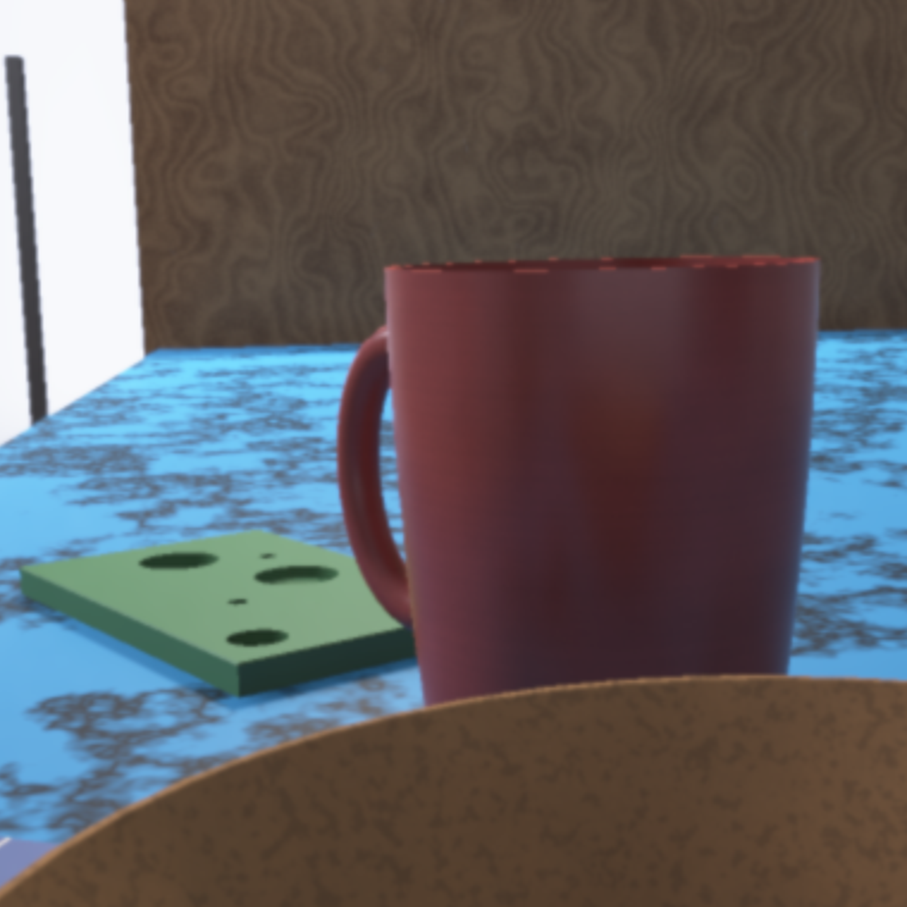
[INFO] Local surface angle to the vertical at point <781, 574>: 5 degrees
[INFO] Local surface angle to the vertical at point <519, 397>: 2 degrees
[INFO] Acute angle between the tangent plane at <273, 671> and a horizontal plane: 89 degrees
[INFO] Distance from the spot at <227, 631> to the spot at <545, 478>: 14.6 cm
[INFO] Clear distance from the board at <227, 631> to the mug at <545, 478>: 3.0 cm
